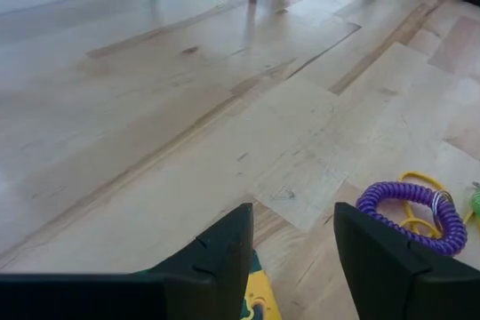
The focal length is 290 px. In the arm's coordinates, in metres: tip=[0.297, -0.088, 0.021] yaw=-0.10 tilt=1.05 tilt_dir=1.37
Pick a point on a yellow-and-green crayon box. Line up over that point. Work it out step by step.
Yellow-and-green crayon box: pixel (258, 298)
Where the gripper would land: (278, 251)
Gap right in the picture ≈ -0.010 m
Gap up in the picture ≈ -0.024 m
Picture right, in the arm's axes = (cos(yaw), sin(yaw)) = (cos(-0.10), sin(-0.10)) = (0.995, -0.100)
Picture up, in the arm's axes = (-sin(yaw), cos(yaw)) = (0.100, 0.995)
Move = gap right × picture right + gap up × picture up = -0.010 × (0.995, -0.100) + (-0.024) × (0.100, 0.995) = (-0.012, -0.023) m
New position = tip + move = (0.297, -0.088) + (-0.012, -0.023) = (0.285, -0.111) m
Distance to move = √((-0.012)² + (-0.023)²) = 0.026 m
Lined up before the move (within 0.02 m)? 0.026 ≥ 0.02, so no
